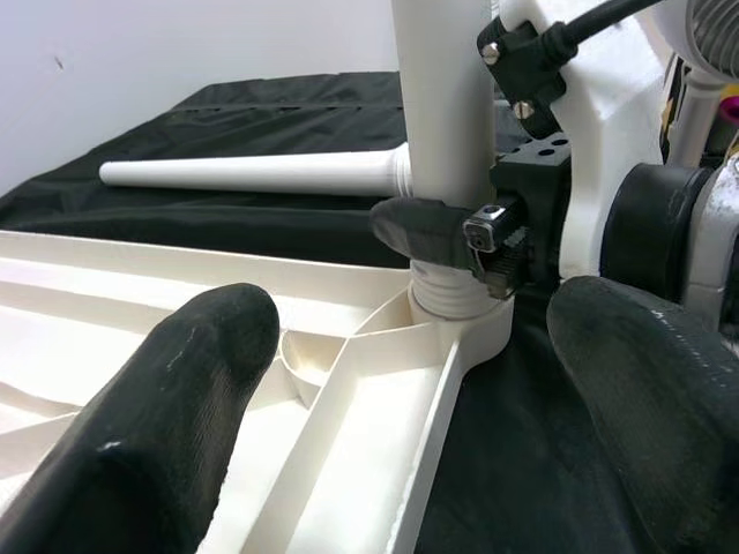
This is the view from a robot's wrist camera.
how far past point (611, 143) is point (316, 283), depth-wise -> About 0.165 metres
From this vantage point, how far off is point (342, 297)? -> About 0.292 metres
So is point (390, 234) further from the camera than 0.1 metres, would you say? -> Yep
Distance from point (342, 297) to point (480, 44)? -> About 0.182 metres
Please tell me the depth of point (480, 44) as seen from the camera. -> About 0.138 metres
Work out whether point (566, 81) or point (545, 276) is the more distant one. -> Point (545, 276)
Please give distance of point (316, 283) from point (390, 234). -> About 0.100 metres
